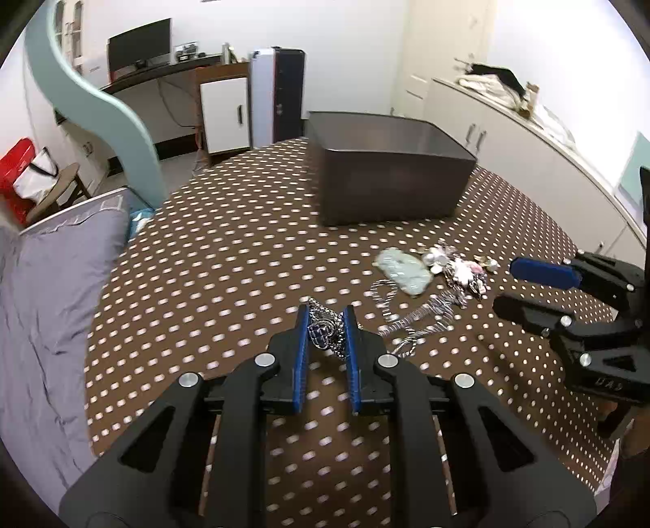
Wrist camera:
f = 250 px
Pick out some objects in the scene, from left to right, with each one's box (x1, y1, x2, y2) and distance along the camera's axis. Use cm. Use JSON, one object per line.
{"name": "white cabinet", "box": [200, 77, 250, 154], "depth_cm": 114.5}
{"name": "black computer tower", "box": [250, 47, 306, 147], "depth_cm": 118.5}
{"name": "dark brown box", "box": [307, 112, 476, 225], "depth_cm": 16.5}
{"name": "pale green stone", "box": [375, 248, 432, 296], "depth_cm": 16.9}
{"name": "black cloth", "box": [470, 64, 526, 97], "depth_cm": 75.8}

